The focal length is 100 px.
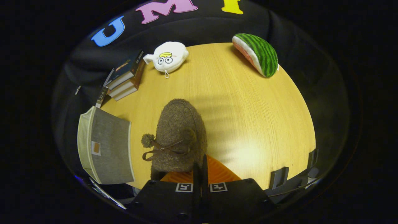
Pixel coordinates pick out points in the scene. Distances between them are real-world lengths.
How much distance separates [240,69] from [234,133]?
0.275m

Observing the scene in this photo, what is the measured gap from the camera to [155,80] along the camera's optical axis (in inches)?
15.27

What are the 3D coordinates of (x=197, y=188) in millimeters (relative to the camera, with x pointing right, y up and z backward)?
(-4, -67, -63)

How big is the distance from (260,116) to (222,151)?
0.486 feet

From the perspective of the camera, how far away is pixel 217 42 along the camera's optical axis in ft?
1.620

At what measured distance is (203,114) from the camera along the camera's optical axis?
0.284m

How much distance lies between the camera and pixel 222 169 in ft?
0.314

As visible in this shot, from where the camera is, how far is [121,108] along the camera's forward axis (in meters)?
0.375

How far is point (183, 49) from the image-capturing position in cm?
32.8

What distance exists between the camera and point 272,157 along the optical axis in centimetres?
20.0

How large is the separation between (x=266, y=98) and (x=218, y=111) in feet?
0.538

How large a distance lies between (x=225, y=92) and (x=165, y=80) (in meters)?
0.247

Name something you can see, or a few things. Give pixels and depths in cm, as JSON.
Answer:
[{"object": "counter", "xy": [248, 124], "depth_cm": 24.9}]

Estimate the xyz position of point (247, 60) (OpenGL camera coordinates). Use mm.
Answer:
(199, 282, -354)

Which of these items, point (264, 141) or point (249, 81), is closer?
point (264, 141)

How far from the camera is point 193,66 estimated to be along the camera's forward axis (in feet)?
1.259

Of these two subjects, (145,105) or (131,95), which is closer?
(145,105)

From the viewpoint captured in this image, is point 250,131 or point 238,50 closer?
point 250,131
